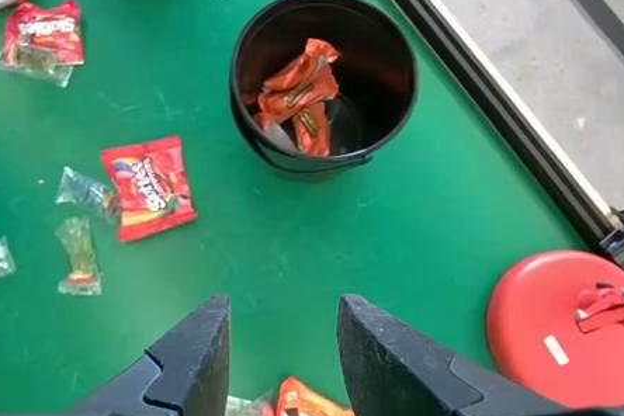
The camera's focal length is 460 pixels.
Question: Relative to the red candy packet @ (144,166), does the gripper go away from or toward it when sliding slightly left in the camera's view?
Answer: toward

Question: Numbering the items starting from the image's right edge, which gets number 1, the black cup or the red candy packet @ (144,166)?
Answer: the black cup

